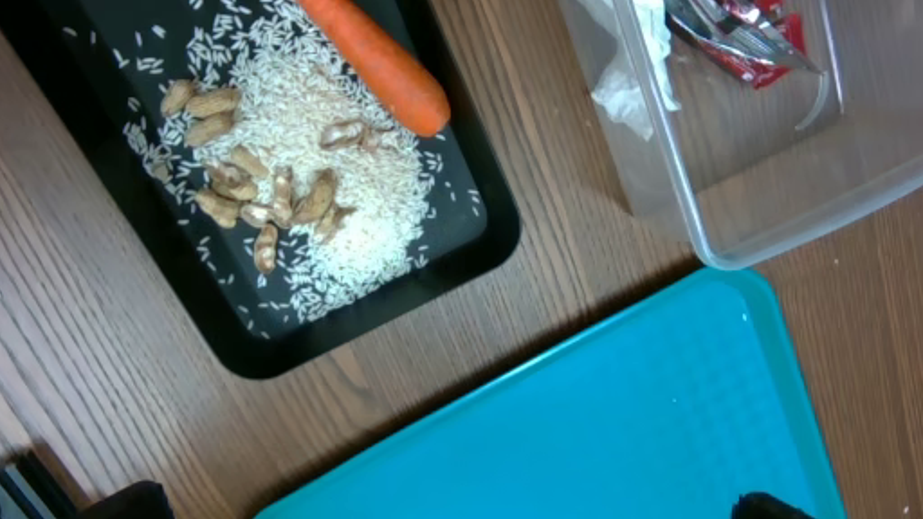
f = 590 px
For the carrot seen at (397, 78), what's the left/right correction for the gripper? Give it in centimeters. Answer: That's 2.9 centimeters to the left.
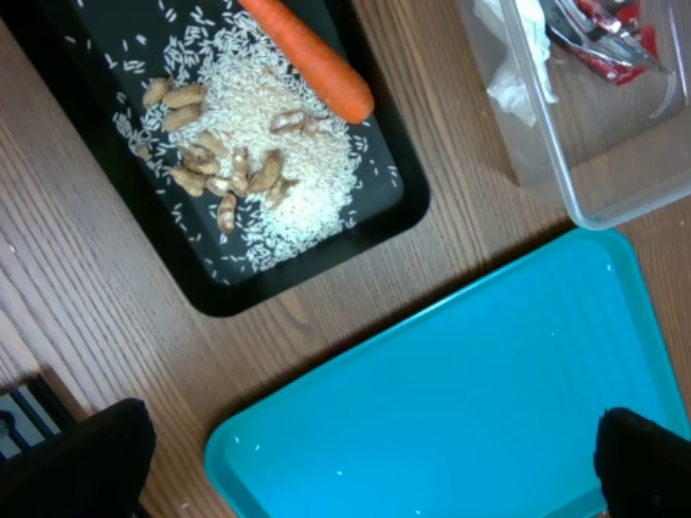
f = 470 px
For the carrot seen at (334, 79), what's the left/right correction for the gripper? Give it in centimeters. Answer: That's 2.8 centimeters to the left.
